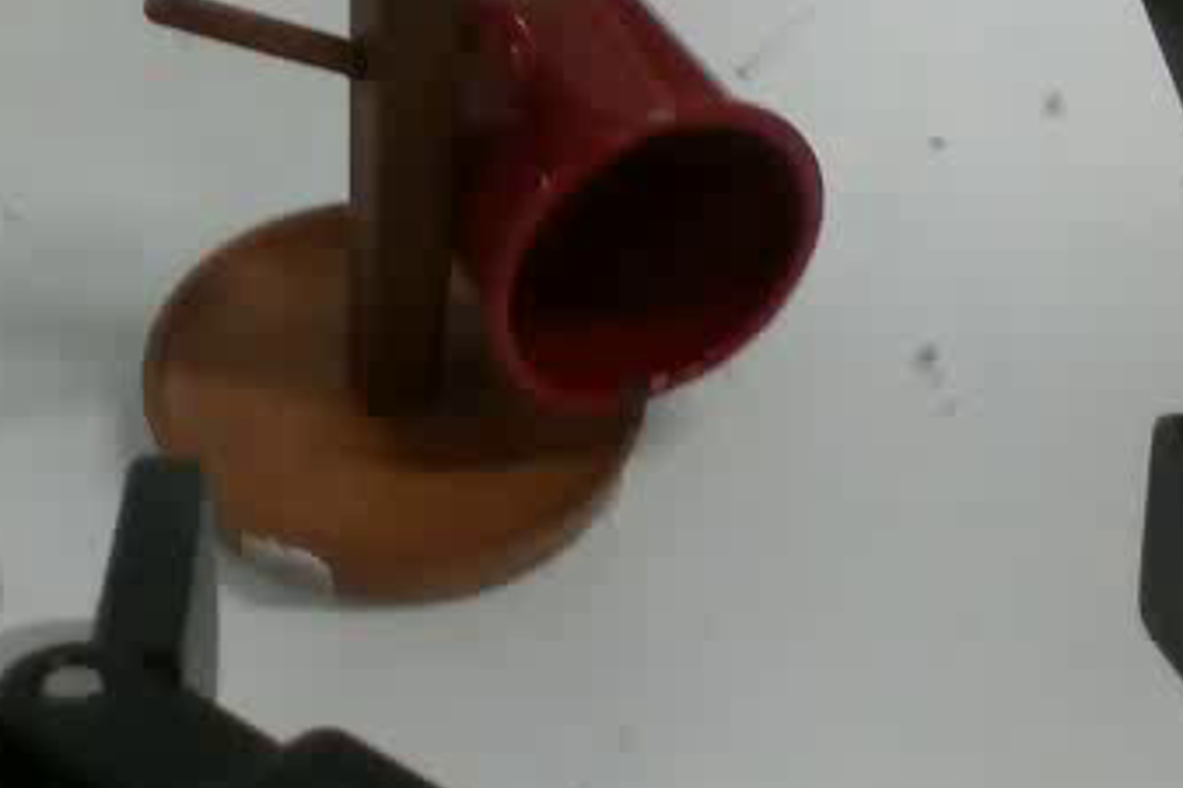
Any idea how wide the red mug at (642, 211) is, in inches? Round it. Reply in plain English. For the red mug at (642, 211), the width is 4 inches.
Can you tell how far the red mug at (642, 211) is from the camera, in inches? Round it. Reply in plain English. Looking through the camera, the red mug at (642, 211) is about 25 inches away.
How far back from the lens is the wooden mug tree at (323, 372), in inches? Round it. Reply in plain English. The camera sees the wooden mug tree at (323, 372) at a depth of 24 inches.
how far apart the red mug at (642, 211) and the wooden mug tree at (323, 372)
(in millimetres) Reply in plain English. The actual distance between the red mug at (642, 211) and the wooden mug tree at (323, 372) is close to 105 millimetres.
